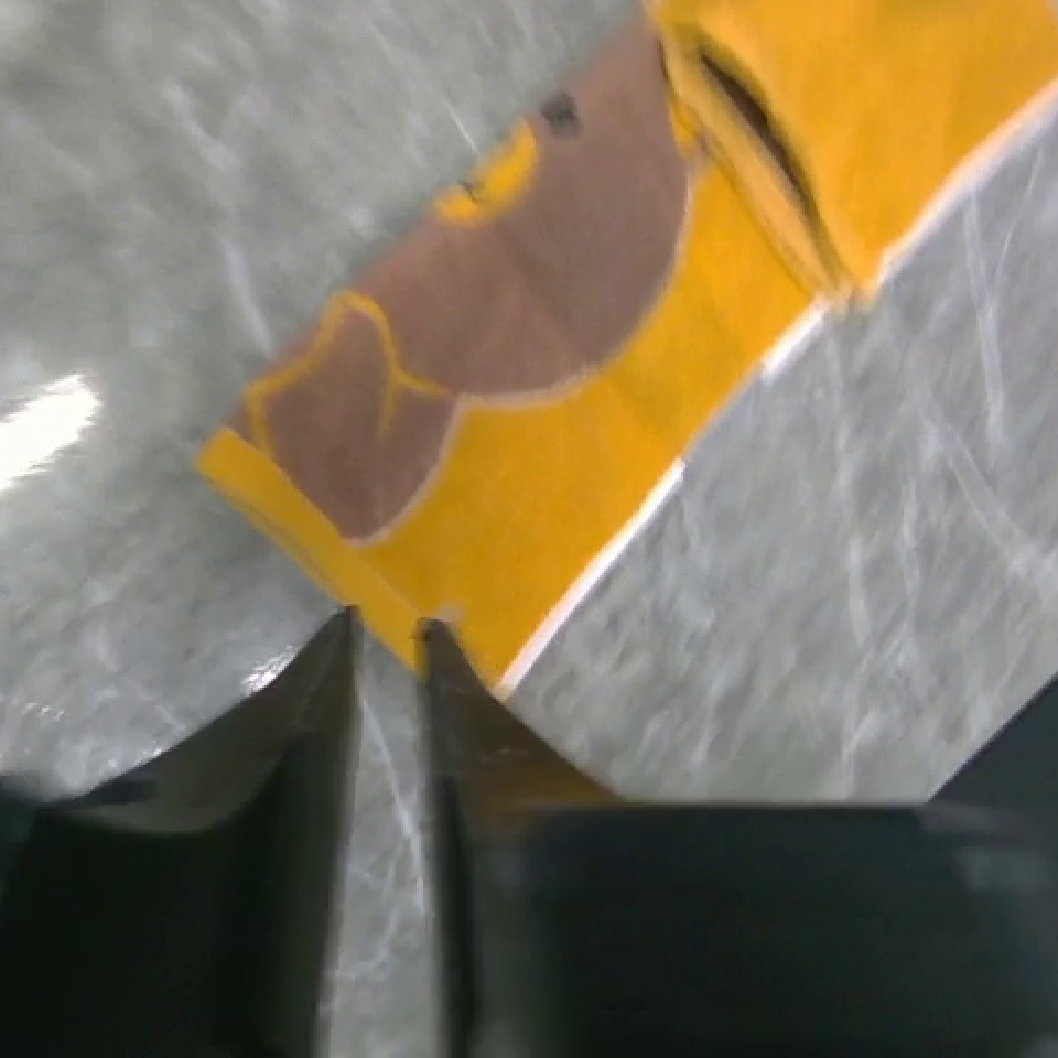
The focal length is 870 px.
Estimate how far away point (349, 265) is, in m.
0.27
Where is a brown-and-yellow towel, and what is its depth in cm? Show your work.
Location: (486, 413)
Edge pixels: (512, 133), (759, 362)
Span in the image = sqrt((759 - 512)**2 + (362 - 133)**2) = 337 px
Physical span ~ 11.8 cm
Distance from the camera = focal length * physical span / span in the image = 870 * 11.8 / 337 = 30.5 cm
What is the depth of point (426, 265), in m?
0.27
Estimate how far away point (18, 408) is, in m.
0.24
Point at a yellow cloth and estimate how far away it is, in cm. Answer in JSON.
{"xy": [889, 100], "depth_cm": 31.2}
